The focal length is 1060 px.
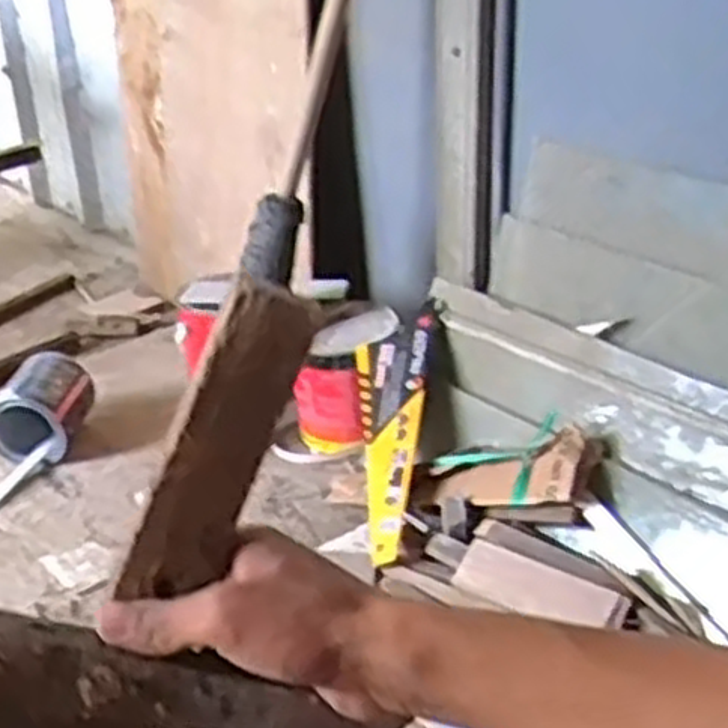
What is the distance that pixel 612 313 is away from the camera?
1.219 m

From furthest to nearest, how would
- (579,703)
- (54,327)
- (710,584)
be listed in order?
(54,327), (710,584), (579,703)

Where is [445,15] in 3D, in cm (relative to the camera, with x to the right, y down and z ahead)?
(9.8, -41.2, 129.0)

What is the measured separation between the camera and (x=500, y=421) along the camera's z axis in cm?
125.4

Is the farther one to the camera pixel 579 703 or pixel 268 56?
pixel 268 56

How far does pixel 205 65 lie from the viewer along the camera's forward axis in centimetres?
163.9

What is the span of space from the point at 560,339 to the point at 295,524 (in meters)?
0.392

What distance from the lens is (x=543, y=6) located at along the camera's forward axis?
157.3 cm

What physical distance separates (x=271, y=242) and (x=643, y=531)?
597 mm

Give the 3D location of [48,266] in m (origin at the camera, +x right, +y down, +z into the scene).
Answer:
(-0.634, -0.193, 2.182)

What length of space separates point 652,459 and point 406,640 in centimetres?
78.3

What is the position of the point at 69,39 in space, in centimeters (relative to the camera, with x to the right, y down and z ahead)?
(-58.5, -64.3, 218.6)

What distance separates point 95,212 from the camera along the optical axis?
7.729ft

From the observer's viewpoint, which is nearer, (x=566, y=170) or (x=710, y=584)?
(x=710, y=584)

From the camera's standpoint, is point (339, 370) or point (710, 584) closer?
point (710, 584)

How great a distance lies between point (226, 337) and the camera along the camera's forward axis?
42.2cm

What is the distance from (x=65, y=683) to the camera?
43.7 centimetres

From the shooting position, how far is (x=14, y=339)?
6.269 ft

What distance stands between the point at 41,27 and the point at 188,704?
2.062 meters

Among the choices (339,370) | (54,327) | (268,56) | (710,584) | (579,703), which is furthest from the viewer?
(54,327)

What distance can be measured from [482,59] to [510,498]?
51.6cm

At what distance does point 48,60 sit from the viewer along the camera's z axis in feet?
7.417

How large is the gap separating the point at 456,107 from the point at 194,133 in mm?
554
